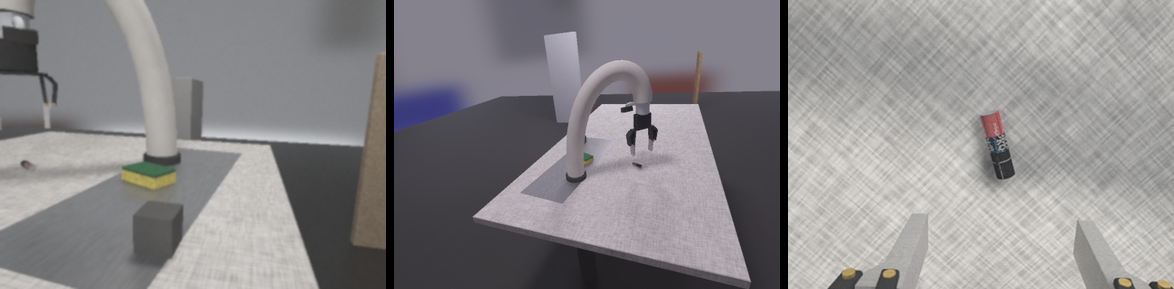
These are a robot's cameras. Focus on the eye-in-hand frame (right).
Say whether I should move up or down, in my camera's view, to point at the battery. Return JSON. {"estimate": "up"}
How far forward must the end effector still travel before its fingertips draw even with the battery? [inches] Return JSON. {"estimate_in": 2.6}
